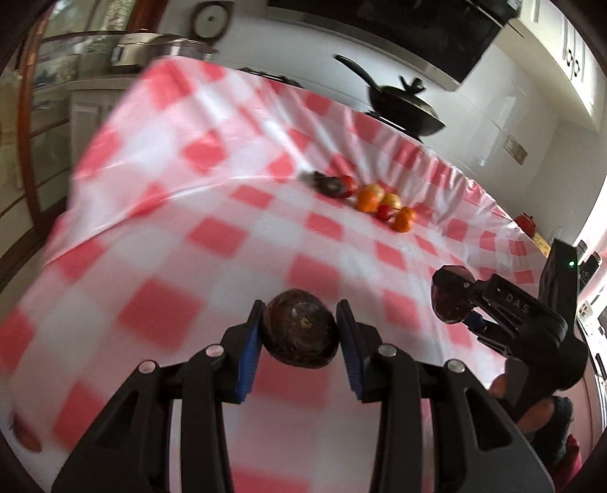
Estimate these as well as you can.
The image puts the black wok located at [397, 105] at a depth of 557mm.
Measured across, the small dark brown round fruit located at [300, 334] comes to 35mm.
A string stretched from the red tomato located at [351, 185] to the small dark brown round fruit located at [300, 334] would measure 393mm.
